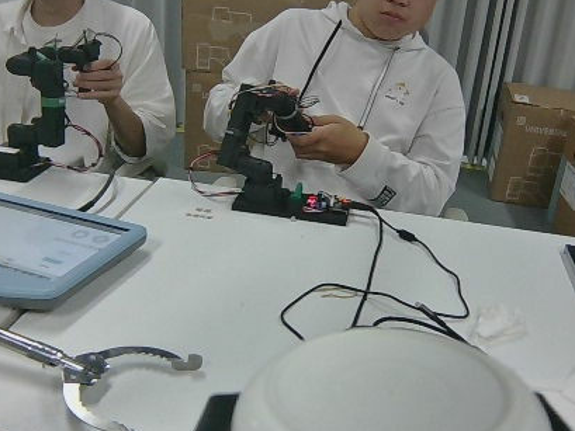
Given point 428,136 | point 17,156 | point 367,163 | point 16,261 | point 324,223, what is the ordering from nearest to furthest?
point 16,261 < point 324,223 < point 17,156 < point 367,163 < point 428,136

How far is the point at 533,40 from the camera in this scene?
303.6cm

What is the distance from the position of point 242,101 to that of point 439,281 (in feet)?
1.536

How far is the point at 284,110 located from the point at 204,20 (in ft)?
5.933

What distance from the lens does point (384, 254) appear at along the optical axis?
1.011m

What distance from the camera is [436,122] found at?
4.636ft

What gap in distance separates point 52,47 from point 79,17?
1.183 feet

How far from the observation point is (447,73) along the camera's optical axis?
1443mm

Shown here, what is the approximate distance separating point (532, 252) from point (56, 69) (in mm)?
853

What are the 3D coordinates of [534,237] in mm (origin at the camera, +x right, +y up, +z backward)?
(422, -39, -1096)

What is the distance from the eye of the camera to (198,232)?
3.404 ft

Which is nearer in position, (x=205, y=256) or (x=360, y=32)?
(x=205, y=256)

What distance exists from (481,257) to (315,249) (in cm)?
26.4

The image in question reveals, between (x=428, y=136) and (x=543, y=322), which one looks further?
(x=428, y=136)

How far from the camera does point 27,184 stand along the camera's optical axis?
3.773ft

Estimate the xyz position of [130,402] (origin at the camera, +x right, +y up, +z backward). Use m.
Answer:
(-0.163, -0.195, -0.701)

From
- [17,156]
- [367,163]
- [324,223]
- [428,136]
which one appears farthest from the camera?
[428,136]

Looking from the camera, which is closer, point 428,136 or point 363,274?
point 363,274

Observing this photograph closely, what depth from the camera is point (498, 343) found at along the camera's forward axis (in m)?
0.825

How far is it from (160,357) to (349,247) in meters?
0.377

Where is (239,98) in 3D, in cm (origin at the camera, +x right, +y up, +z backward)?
(-8.4, 20.6, -115.5)

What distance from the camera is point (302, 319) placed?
0.853 meters

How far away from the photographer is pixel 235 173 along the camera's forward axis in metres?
1.150
